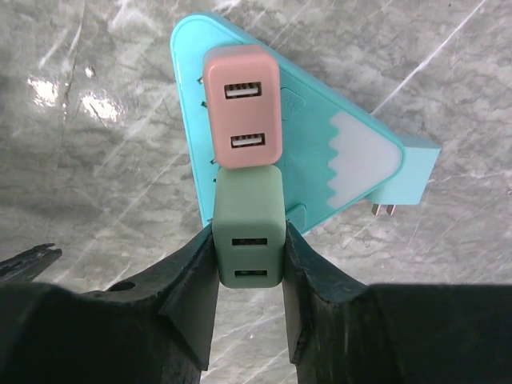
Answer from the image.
**Question:** The pink plug at pixel column 242, row 105: how wide? Reply in plain English.
**Answer:** The pink plug at pixel column 242, row 105 is approximately 2.5 centimeters in width.

**Question:** What distance separates the pink plug at pixel column 242, row 105 from the camera? Reply in plain English.
**Answer:** From the viewpoint of this photo, the pink plug at pixel column 242, row 105 is 10.4 centimeters away.

**Question:** If I drew a straight line from the green plug at pixel column 248, row 212 to the pink plug at pixel column 242, row 105, how long would it be? Reply in plain English.
**Answer:** The distance from the green plug at pixel column 248, row 212 to the pink plug at pixel column 242, row 105 is 3.7 centimeters.

**Question:** Find the distance between the green plug at pixel column 248, row 212 and the camera. Reply in plain English.
**Answer:** The green plug at pixel column 248, row 212 is at a depth of 11.1 centimeters.

**Question:** What does the pink plug at pixel column 242, row 105 measure lengthwise? Reply in plain English.
**Answer:** In the real world, the longest dimension of the pink plug at pixel column 242, row 105 is about 4.1 centimeters.

